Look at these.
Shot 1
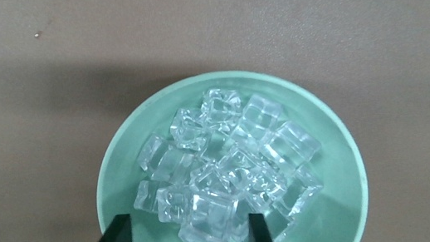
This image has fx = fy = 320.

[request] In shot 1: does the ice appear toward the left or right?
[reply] right
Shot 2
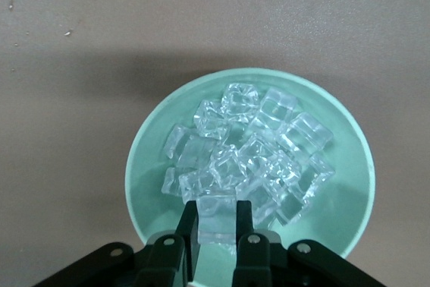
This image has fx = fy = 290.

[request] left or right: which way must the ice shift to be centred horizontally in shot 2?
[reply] left
